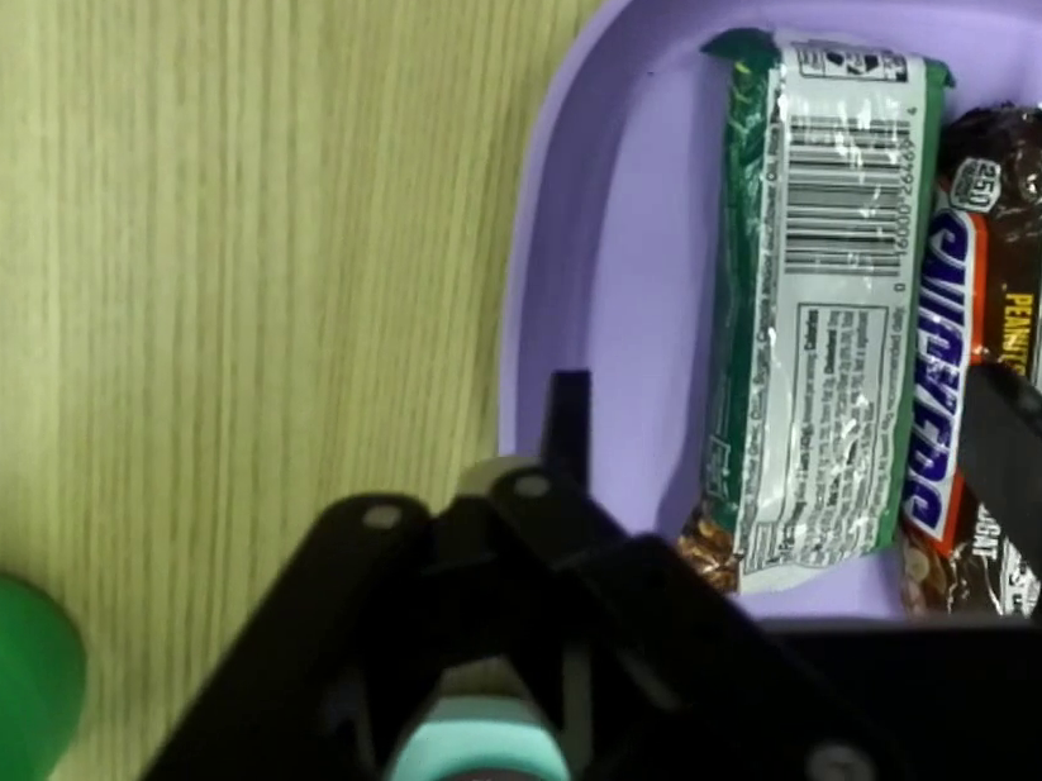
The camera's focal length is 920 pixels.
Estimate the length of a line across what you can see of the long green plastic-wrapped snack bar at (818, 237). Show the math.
Actual size ~ 12.2 cm
Opposite edges: (800, 581), (829, 40)
Size in pixels = sqrt((829 - 800)**2 + (581 - 40)**2) = 542 px
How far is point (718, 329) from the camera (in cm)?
20.6
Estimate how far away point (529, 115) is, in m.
0.207
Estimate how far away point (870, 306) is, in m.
0.197
